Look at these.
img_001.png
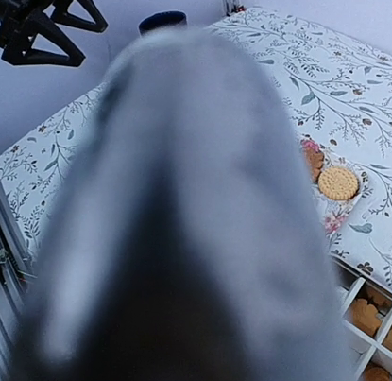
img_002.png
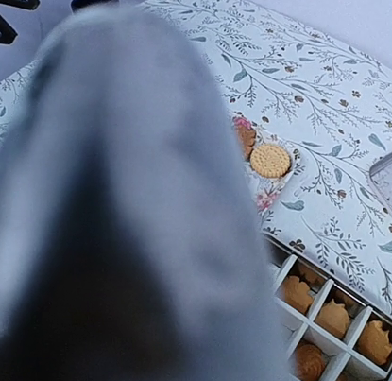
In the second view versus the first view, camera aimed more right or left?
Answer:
right
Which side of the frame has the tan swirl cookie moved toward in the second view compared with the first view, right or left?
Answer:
left
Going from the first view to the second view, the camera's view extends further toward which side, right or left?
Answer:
right
